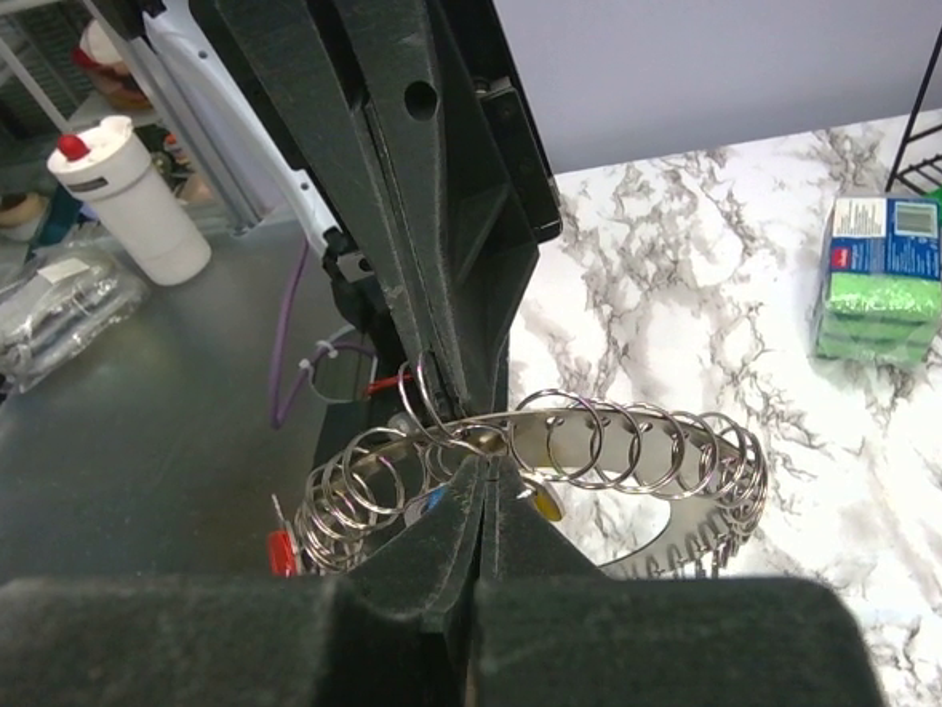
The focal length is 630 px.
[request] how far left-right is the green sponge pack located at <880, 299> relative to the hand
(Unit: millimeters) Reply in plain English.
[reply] I need to move sideways to line up with the green sponge pack located at <880, 299>, and the move is 262mm to the right.
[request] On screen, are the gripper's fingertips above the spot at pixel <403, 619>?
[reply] Yes.
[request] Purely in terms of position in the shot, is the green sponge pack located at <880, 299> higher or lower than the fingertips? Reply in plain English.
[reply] In the shot, the green sponge pack located at <880, 299> appears higher than the fingertips.
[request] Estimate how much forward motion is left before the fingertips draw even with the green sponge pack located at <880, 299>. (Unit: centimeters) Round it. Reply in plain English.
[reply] Along the gripper's pointing direction, the green sponge pack located at <880, 299> lies ahead of the fingertips by 24cm.
